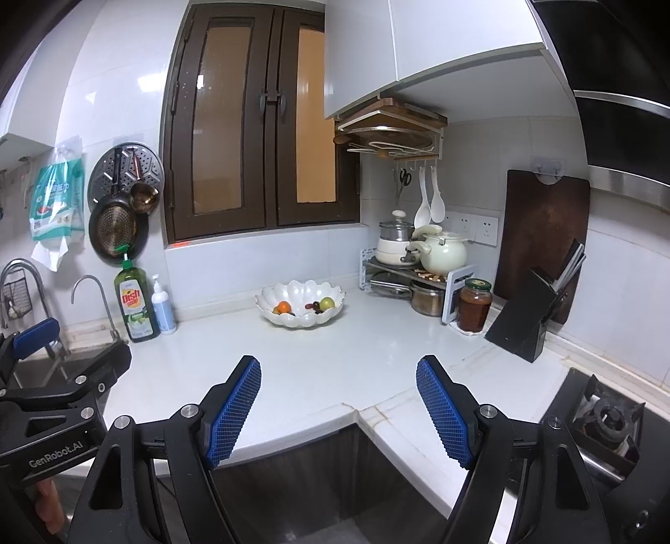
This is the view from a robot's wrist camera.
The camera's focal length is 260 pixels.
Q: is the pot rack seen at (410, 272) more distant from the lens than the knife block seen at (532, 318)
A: Yep.
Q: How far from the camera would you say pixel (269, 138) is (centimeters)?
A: 79.4 centimeters.
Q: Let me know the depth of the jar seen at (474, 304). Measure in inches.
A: 25.8 inches.
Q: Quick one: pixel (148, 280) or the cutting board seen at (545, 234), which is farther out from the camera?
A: Pixel (148, 280).
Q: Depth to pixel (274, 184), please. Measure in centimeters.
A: 86.4 centimeters.
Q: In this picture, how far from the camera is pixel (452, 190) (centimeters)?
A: 80.2 centimeters.
